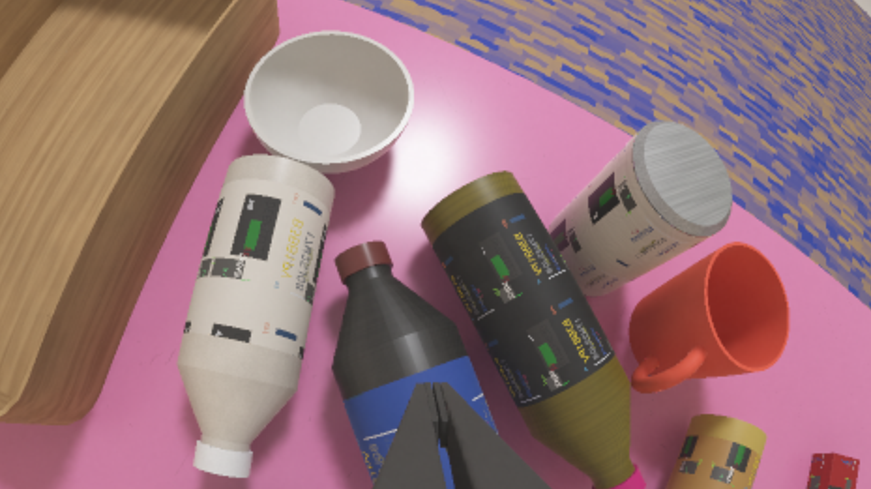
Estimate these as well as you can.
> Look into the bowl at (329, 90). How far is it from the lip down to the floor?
1.7 inches.
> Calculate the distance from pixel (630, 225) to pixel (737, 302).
5.2 inches.
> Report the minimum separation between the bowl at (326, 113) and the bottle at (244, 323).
0.4 inches.
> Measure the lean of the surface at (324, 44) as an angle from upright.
12 deg.
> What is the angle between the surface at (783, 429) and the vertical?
90 deg.
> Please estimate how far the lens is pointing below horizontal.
67 deg.
